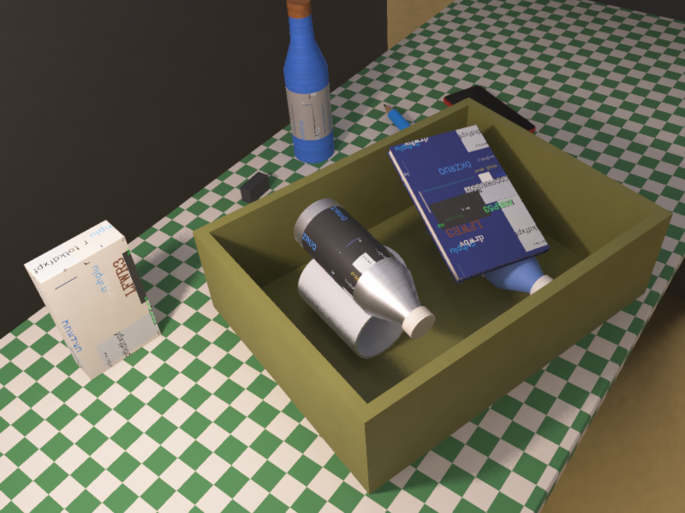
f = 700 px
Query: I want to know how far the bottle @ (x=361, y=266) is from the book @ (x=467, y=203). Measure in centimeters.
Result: 17.6 centimetres.
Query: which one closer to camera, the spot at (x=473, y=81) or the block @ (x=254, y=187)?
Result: The block @ (x=254, y=187).
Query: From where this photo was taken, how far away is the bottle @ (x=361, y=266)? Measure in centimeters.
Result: 67.1 centimetres.
